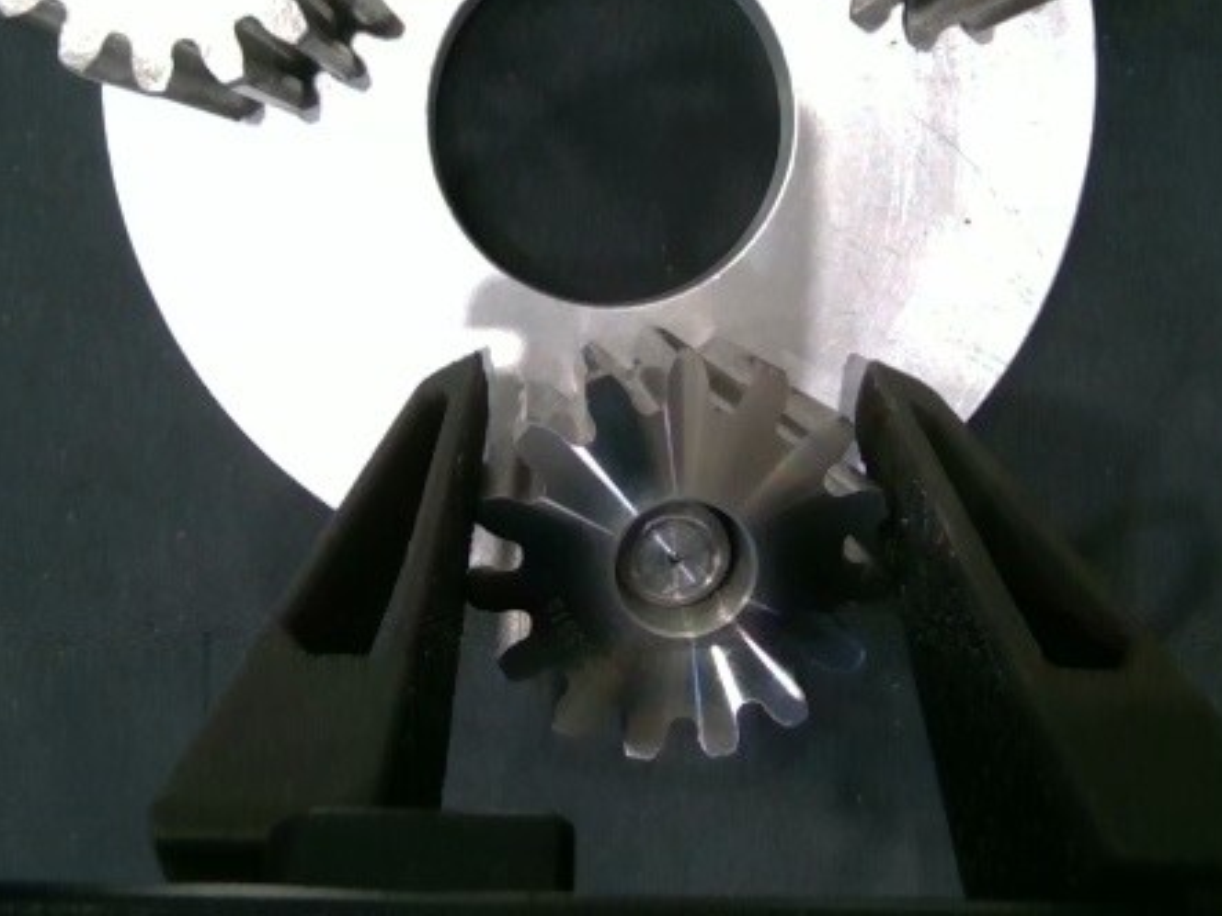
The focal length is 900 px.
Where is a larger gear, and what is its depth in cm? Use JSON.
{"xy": [674, 580], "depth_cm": 10.6}
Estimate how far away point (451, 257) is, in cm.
12.8
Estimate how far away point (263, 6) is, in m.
0.095
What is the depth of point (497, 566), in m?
0.109
